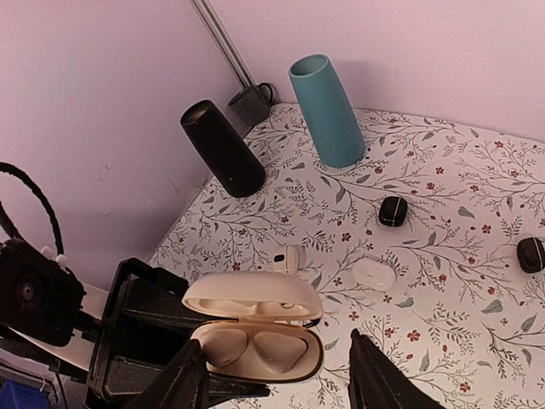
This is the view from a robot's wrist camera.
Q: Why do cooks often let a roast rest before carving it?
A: Resting helps the meat keep more of its juices when it is cut.
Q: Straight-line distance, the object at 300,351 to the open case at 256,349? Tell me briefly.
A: It comes to 0.015 metres.
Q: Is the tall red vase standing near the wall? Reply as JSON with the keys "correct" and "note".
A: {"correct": false, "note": "The tall vase near the wall is teal, not red."}
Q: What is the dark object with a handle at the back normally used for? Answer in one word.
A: Drinking
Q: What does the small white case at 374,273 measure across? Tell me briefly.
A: About 0.041 metres across.
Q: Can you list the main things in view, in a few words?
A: Gripper, open case, tall vessel, cylinder, mug, small rounded objects, patterned surface
